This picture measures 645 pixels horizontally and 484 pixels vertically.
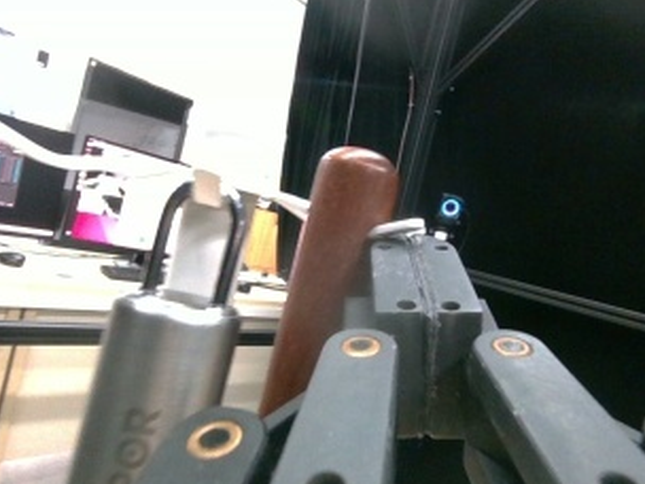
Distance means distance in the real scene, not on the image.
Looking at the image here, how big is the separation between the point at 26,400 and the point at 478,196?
138.4cm

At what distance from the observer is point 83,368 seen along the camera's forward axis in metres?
1.351

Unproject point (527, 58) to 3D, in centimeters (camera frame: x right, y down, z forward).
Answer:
(61.2, -54.9, 131.8)

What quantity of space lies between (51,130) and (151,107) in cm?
279.0

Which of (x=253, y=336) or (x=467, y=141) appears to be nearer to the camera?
(x=253, y=336)

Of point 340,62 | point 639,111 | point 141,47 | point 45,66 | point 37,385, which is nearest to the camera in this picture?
point 639,111

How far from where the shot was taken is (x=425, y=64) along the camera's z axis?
1393 mm

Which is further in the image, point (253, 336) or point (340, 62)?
point (340, 62)

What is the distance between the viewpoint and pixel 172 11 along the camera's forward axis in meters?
3.893

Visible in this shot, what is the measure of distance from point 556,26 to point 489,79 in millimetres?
235

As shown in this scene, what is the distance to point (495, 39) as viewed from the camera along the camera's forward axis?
135.1 centimetres

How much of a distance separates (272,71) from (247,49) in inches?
11.87

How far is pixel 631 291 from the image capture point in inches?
40.70

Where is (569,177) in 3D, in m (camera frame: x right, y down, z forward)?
(0.669, -0.175, 1.185)

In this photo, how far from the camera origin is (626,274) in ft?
3.433

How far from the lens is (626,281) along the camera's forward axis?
3.426ft

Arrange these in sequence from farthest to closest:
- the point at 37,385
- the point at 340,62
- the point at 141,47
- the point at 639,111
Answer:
the point at 141,47
the point at 340,62
the point at 37,385
the point at 639,111

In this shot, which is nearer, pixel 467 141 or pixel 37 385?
pixel 37 385

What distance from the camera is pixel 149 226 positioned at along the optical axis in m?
1.670

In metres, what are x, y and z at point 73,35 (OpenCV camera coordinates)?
(-1.856, -1.551, 3.600)

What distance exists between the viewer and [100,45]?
3.698 meters

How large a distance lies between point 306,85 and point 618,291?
59.06 inches

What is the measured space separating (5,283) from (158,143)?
321.2 cm
